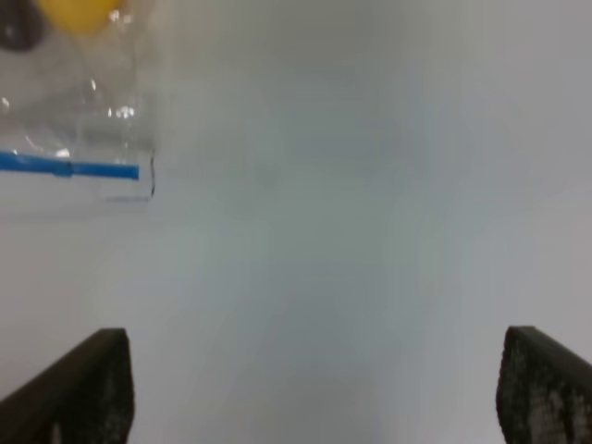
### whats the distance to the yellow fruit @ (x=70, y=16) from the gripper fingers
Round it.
My estimate: 39 centimeters.

